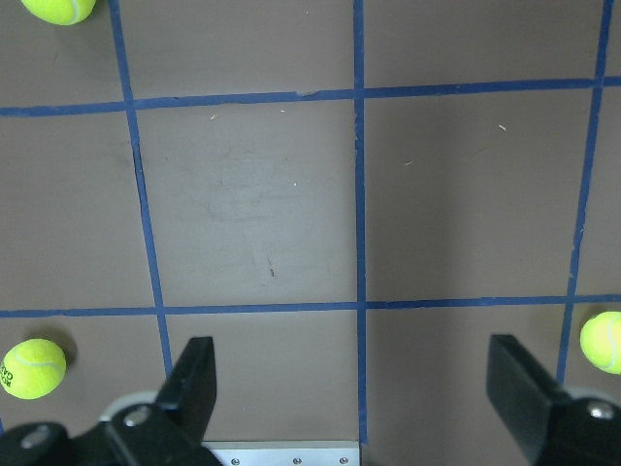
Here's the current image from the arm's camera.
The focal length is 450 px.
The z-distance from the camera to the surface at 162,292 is 52.5 cm.
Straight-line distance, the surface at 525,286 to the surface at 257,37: 39.3 cm.
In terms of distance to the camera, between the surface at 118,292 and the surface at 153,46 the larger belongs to the surface at 118,292.
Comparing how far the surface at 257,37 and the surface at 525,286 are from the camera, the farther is the surface at 525,286.
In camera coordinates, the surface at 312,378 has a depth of 55.2 cm.
